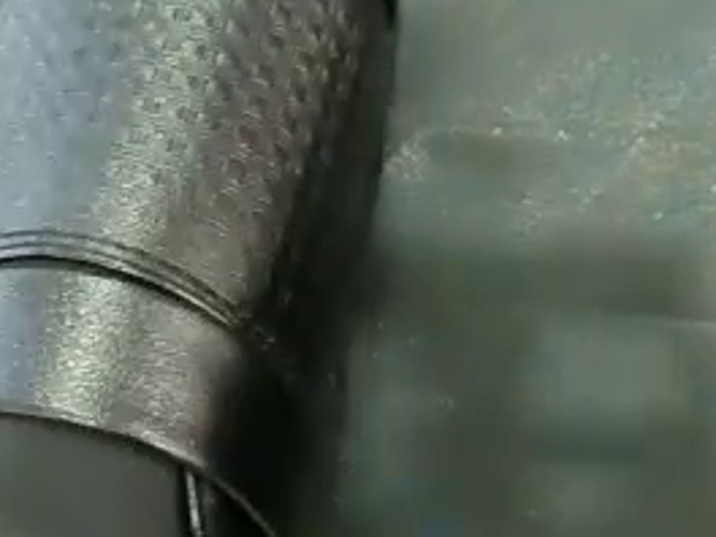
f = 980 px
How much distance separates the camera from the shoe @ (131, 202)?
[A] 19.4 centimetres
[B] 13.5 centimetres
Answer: [B] 13.5 centimetres
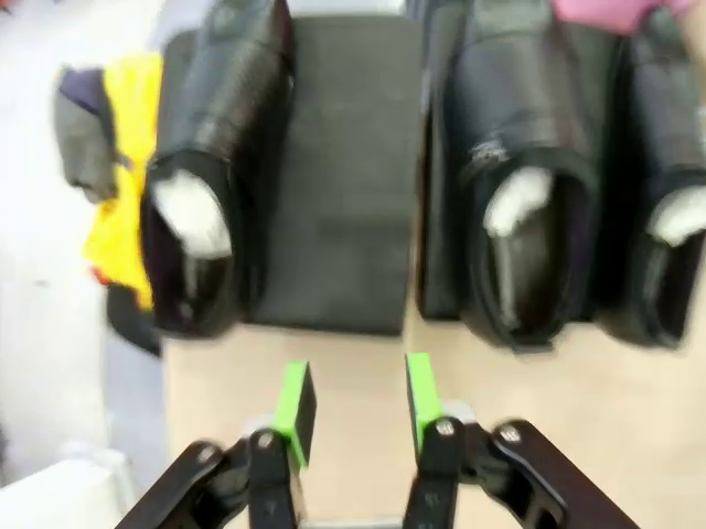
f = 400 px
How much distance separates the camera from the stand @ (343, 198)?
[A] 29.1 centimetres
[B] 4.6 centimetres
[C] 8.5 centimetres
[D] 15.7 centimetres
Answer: [A] 29.1 centimetres
